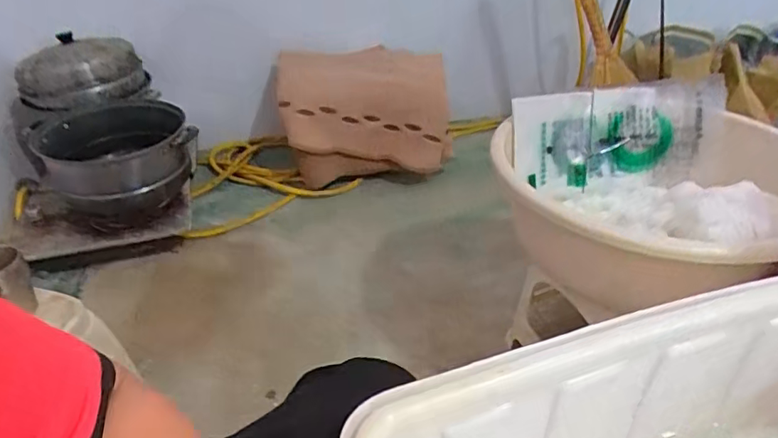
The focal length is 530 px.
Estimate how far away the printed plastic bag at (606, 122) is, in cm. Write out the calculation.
Opposite edges: (512, 127), (725, 108)
Actual size ≈ 36.5 cm
Size in the image = √((725 - 512)² + (127 - 108)²) = 214 px
Depth = focal length · actual size / size in the image = 530 · 36.5 / 214 = 90.4 cm
